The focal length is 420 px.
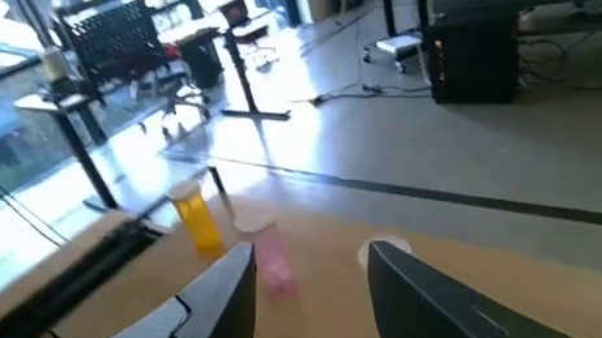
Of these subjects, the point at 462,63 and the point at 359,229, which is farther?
the point at 462,63

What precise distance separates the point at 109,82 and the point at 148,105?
1753 millimetres

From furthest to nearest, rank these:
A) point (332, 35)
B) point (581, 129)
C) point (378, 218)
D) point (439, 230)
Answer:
1. point (332, 35)
2. point (581, 129)
3. point (378, 218)
4. point (439, 230)

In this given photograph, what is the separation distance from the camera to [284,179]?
8.174 ft

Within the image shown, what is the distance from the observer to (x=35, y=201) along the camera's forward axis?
3.10m

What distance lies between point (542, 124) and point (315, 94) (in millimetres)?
1701

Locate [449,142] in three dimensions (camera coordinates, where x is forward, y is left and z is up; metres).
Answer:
(2.381, -0.812, 0.141)

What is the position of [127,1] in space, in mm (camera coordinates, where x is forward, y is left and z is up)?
(2092, 869, 832)

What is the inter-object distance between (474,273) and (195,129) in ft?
11.38

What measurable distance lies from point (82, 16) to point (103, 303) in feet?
6.52

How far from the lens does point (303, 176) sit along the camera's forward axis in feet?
8.04

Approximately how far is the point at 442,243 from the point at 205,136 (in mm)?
3198

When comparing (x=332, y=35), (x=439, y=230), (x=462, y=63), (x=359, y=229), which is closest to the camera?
(x=359, y=229)

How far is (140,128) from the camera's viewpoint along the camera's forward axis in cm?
387.7

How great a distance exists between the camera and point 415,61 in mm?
3585

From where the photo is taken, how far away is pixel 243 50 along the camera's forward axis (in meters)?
4.41

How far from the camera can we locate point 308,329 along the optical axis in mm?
260

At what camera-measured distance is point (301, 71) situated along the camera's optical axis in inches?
163.47

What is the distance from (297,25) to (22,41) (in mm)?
3266

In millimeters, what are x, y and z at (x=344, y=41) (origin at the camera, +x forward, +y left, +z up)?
(4611, -450, 1361)

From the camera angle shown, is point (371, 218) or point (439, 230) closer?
point (439, 230)

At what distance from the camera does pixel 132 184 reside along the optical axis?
9.648 ft
